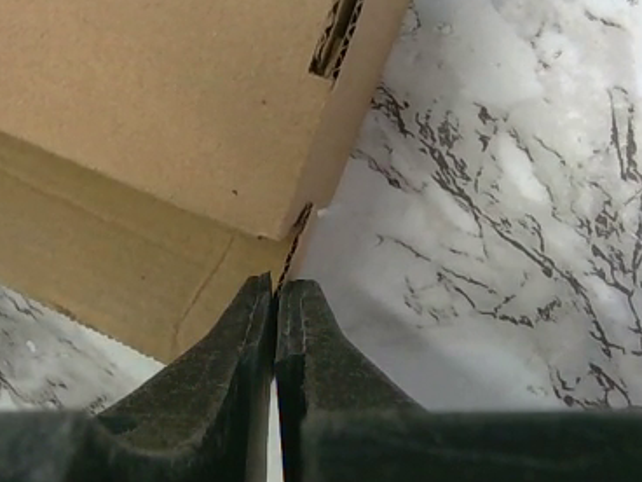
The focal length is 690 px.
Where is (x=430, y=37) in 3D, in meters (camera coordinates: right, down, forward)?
(0.026, -0.048, 0.159)

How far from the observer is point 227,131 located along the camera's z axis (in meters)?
0.121

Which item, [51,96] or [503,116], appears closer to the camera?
[51,96]

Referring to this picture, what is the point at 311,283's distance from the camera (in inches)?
5.46

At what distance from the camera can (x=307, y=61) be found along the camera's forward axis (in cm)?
11.5

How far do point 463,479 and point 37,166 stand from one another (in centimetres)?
15.5

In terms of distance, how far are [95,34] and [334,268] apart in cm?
8.1

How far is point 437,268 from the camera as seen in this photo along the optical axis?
168 millimetres

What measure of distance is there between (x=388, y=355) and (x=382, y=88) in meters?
0.066

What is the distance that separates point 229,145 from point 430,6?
0.067 metres

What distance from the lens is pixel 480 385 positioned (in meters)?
0.170

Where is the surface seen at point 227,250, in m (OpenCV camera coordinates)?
(-0.022, 0.002, 0.159)

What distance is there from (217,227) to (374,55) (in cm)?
5.3

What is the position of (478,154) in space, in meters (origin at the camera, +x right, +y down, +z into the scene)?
(0.037, -0.020, 0.161)

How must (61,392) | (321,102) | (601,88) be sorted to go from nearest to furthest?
(321,102), (601,88), (61,392)

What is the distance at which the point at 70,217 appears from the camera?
6.45 inches

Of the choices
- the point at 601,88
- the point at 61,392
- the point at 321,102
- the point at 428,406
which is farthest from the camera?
the point at 61,392

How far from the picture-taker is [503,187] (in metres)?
0.162

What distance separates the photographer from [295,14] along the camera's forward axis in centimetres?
11.4

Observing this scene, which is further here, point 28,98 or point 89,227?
point 89,227

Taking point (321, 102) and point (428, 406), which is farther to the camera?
point (428, 406)

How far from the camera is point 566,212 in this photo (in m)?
0.160

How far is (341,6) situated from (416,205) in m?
0.065
